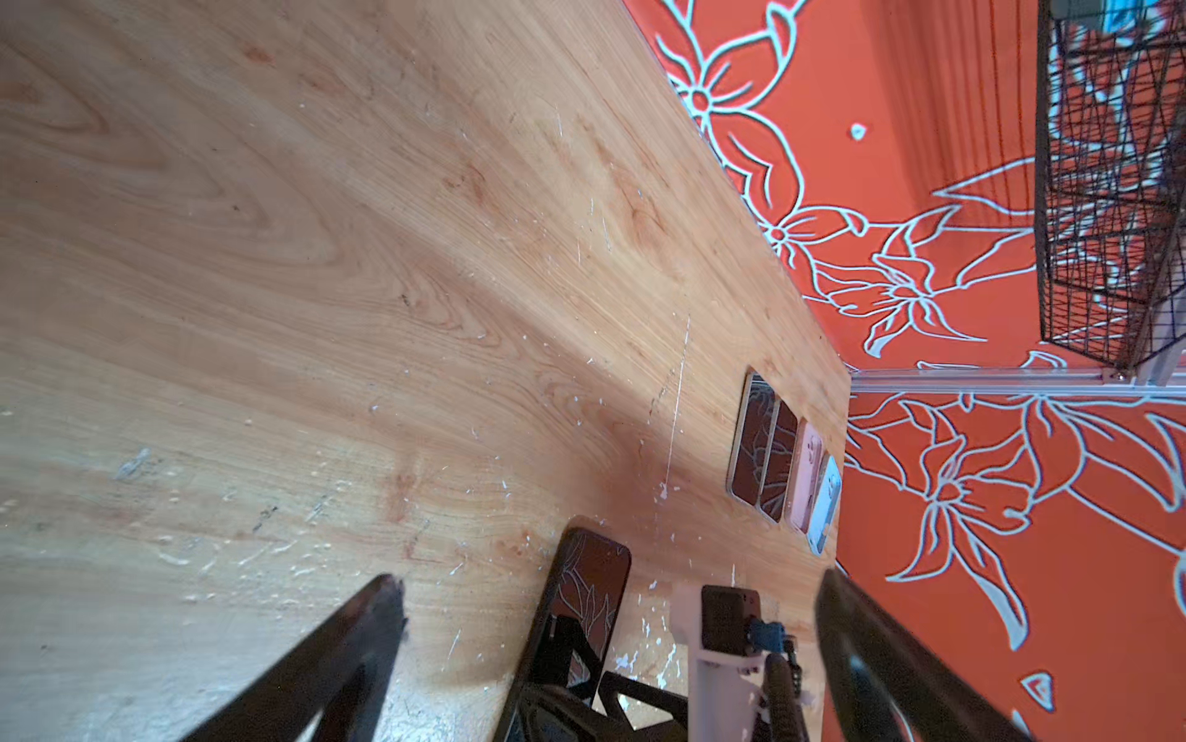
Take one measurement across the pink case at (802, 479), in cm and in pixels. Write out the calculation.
Actual size ≈ 15.0 cm
Edge pixels: (793, 524), (814, 429)
Size in the image = √((814 - 793)² + (524 - 429)²) = 97 px
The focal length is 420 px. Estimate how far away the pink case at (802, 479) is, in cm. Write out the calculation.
Depth = focal length × actual size / size in the image = 420 × 15.0 / 97 = 64.9 cm
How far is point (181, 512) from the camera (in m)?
0.171
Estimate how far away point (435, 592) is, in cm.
24.2
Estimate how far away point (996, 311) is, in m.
0.633
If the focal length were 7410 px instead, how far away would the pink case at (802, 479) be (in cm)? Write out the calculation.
Depth = focal length × actual size / size in the image = 7410 × 15.0 / 97 = 1145.9 cm
